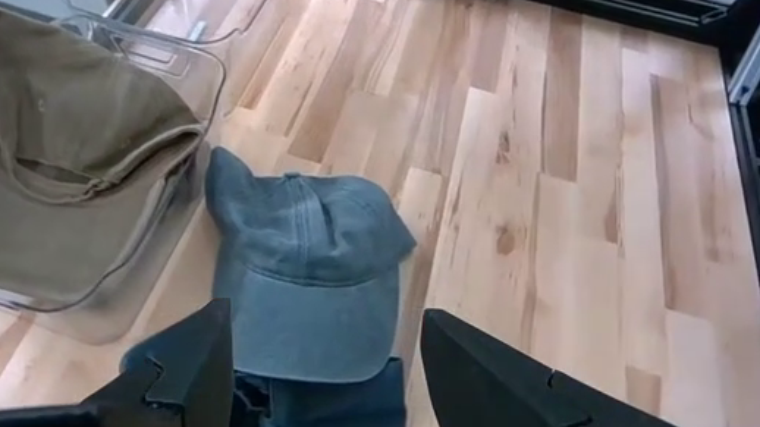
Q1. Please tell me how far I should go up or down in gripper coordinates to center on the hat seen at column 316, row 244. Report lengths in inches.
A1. 3 down

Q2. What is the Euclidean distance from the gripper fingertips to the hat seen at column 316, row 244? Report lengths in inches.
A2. 11

